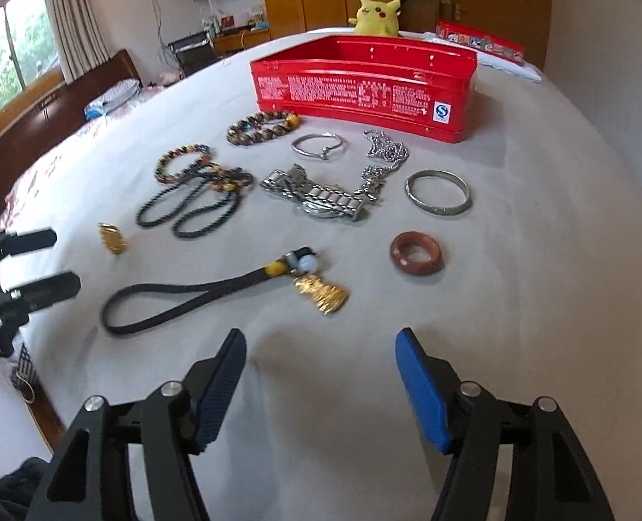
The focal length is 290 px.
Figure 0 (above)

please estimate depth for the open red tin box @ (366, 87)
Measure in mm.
234 mm
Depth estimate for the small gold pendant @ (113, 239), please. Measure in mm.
173 mm
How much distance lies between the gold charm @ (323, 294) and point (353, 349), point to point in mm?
32 mm
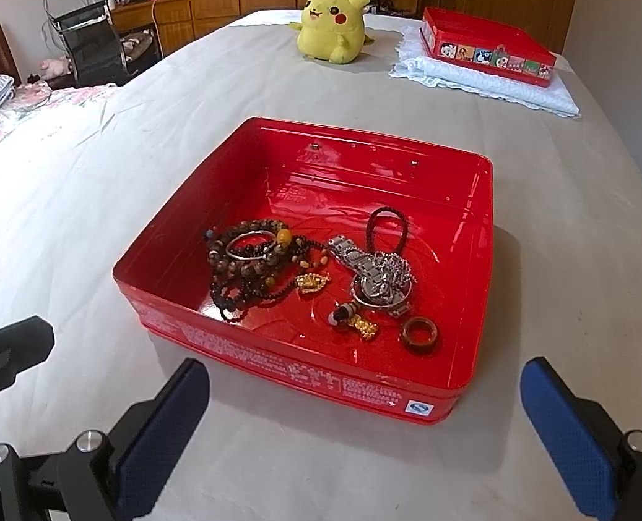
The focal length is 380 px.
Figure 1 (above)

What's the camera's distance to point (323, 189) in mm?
393 mm
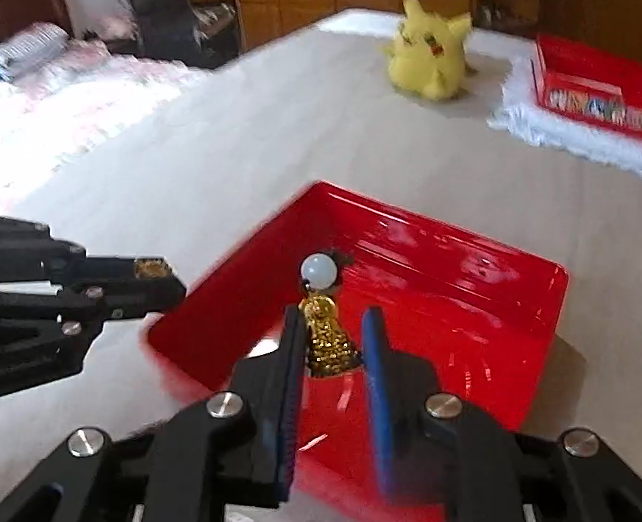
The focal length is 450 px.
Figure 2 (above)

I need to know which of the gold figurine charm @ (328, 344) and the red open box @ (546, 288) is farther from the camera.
The red open box
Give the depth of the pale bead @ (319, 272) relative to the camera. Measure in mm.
134 mm
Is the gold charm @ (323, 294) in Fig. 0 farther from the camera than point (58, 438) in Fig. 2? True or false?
False
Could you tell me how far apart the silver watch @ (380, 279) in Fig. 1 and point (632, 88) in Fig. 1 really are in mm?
1675 mm
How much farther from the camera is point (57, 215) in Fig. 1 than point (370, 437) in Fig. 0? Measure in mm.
291 mm
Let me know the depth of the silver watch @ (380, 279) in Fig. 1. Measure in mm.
294 mm
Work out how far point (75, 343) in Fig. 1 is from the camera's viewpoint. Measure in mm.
277 mm
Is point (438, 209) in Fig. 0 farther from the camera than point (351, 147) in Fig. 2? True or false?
False
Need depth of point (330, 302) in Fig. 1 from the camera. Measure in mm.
301 mm
